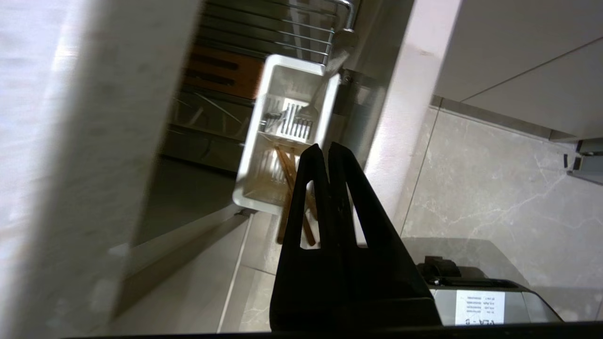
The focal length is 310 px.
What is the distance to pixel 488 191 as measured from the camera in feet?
2.849

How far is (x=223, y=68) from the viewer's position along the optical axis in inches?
13.74

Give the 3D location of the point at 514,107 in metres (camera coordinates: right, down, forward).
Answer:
(0.497, -0.158, 0.702)

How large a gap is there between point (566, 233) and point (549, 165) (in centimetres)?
20.1

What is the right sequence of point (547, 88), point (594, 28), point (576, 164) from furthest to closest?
point (576, 164)
point (547, 88)
point (594, 28)

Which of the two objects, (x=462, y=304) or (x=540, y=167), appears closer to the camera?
(x=462, y=304)

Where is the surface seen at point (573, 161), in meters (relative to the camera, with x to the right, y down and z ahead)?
(0.776, -0.041, 0.856)

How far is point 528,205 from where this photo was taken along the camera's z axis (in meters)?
0.863

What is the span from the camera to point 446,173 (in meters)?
0.880

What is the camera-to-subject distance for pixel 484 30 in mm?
458

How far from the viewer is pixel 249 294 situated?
900 mm

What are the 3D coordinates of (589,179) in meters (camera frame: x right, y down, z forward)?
(0.804, 0.009, 0.839)

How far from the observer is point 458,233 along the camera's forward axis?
87.4cm

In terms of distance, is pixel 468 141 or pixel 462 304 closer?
pixel 462 304

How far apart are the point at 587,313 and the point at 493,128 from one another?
59.0cm

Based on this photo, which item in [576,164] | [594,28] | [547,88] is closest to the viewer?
[594,28]

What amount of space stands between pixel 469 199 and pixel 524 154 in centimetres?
20.0

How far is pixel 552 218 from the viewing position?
86.1cm

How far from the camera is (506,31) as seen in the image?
1.456 feet

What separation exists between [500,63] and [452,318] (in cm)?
50.0

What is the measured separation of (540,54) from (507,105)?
25.1 cm

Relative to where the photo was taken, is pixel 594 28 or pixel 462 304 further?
pixel 462 304

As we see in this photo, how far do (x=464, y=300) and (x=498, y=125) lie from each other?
51.9cm
